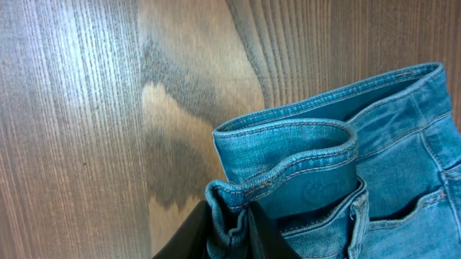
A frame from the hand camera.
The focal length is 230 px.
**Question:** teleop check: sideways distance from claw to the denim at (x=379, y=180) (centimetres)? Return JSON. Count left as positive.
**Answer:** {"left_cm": -12.5}

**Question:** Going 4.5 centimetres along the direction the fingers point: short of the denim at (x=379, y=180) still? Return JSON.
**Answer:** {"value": true}

